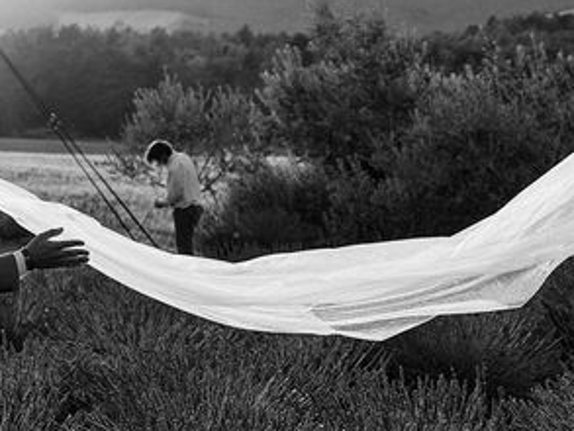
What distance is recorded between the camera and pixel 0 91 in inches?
2672

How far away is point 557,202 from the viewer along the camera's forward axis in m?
5.79

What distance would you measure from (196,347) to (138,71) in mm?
58437

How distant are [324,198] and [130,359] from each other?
1312 centimetres

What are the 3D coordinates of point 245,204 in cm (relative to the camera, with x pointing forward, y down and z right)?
(2174, -15, -58)

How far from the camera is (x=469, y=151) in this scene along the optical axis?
1666cm

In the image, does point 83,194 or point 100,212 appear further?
point 83,194

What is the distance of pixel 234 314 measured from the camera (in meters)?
5.81

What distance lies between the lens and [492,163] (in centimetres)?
1634

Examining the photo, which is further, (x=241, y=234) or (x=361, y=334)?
(x=241, y=234)

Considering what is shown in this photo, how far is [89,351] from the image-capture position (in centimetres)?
881

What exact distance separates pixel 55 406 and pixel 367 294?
2532 mm

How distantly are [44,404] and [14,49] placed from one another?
6588cm

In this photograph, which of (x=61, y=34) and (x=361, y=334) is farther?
(x=61, y=34)

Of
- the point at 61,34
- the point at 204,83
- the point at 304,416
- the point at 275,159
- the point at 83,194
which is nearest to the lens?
the point at 304,416

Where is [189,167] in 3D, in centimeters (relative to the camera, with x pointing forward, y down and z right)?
(1765, -55, -112)

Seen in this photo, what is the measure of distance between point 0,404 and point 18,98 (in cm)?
6149

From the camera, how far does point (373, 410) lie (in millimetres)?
6681

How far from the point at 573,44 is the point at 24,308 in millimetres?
42820

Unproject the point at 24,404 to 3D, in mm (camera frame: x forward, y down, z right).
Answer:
(7169, 884, -1221)

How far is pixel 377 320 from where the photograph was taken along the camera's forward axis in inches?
213

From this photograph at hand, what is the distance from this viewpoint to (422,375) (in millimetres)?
9138

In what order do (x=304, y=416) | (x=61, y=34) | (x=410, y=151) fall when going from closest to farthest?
(x=304, y=416)
(x=410, y=151)
(x=61, y=34)
